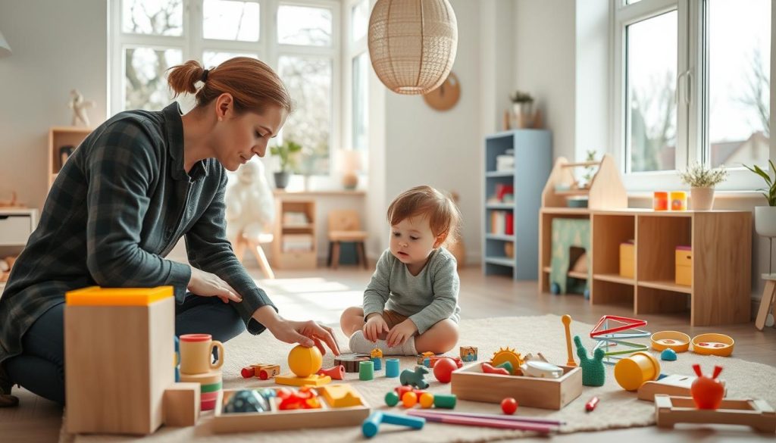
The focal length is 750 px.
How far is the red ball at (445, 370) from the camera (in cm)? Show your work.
Edges: (445, 357), (445, 383)
Actual size across the view ≈ 7.0 cm
Apparent size = 383 - 357 = 26 px
Distance = focal length × actual size / apparent size = 750 × 7.0 / 26 = 201.9 cm
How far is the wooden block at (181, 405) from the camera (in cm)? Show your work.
Edges: (181, 382), (181, 427)
Actual size across the view ≈ 9.4 cm
Apparent size = 427 - 382 = 45 px
Distance = focal length × actual size / apparent size = 750 × 9.4 / 45 = 156.7 cm
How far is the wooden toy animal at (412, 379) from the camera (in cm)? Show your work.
Edges: (400, 373), (428, 373)
Actual size across the view ≈ 7.1 cm
Apparent size = 428 - 400 = 28 px
Distance = focal length × actual size / apparent size = 750 × 7.1 / 28 = 190.2 cm
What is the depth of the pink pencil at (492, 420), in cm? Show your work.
Edges: (407, 414), (559, 426)
Actual size across the view ≈ 32.4 cm
Apparent size = √((559 - 407)² + (426 - 414)²) = 152 px
Distance = focal length × actual size / apparent size = 750 × 32.4 / 152 = 159.9 cm
